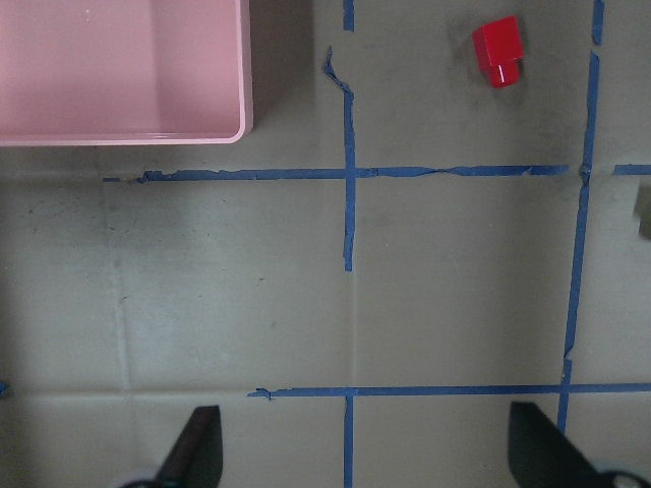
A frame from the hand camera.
<question>What's the horizontal offset of the red block from the tool tip in this view?</question>
<answer>With respect to the gripper tips, the lateral displacement of the red block is 14.1 centimeters to the right.</answer>
<question>Question for the scene: gripper goes 10 centimeters ahead in its facing direction — is the red block still beyond it?</question>
<answer>Yes</answer>
